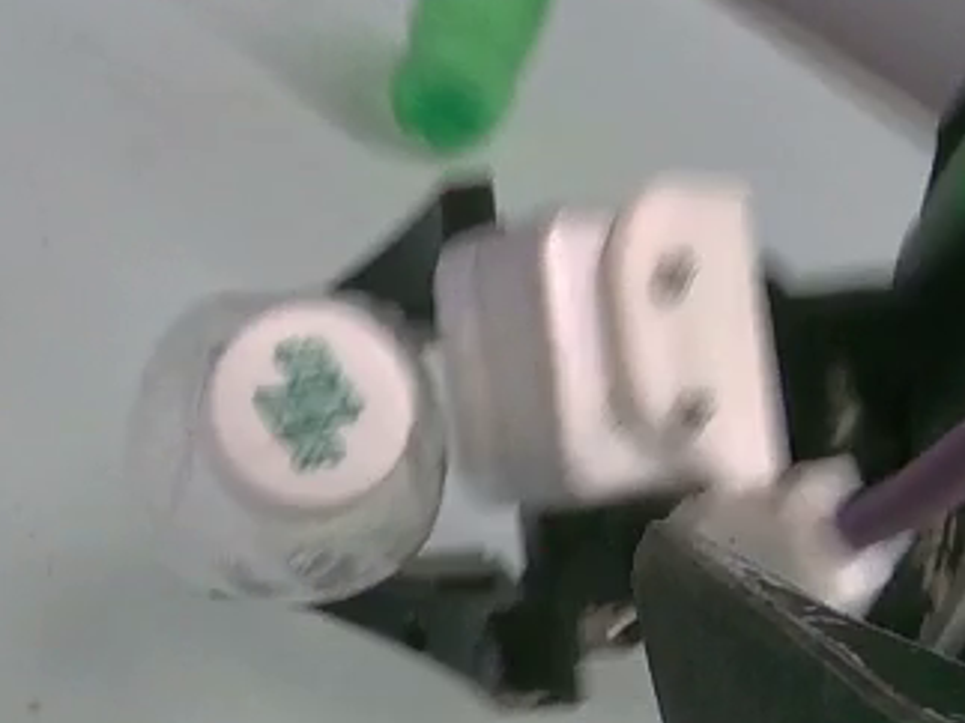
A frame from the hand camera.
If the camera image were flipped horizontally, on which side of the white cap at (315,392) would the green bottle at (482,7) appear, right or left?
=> Left.
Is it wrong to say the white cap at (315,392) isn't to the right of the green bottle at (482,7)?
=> No.
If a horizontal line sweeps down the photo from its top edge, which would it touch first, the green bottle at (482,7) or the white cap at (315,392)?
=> The green bottle.
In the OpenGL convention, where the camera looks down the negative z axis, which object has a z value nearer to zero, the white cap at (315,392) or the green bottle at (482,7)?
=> The white cap.
